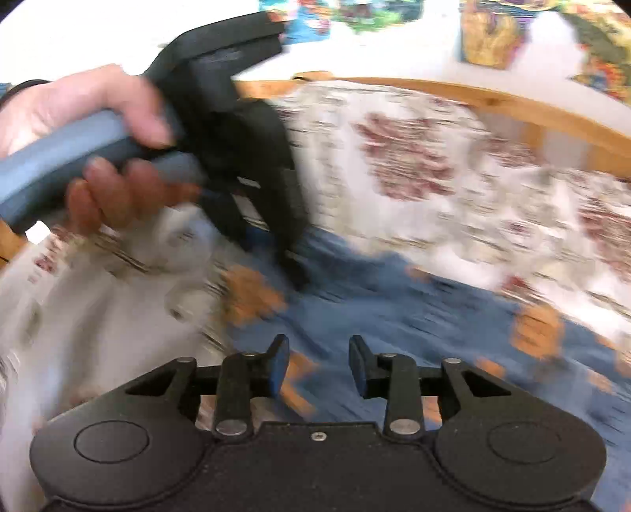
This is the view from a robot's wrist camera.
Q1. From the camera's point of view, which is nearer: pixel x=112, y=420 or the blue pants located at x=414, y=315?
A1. pixel x=112, y=420

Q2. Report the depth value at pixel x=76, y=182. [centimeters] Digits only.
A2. 9.7

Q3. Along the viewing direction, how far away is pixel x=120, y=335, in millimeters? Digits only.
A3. 146

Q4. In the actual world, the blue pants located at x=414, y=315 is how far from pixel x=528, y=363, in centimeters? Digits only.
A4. 10.4

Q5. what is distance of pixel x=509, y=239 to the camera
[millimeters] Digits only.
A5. 304

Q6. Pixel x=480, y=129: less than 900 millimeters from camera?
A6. Yes

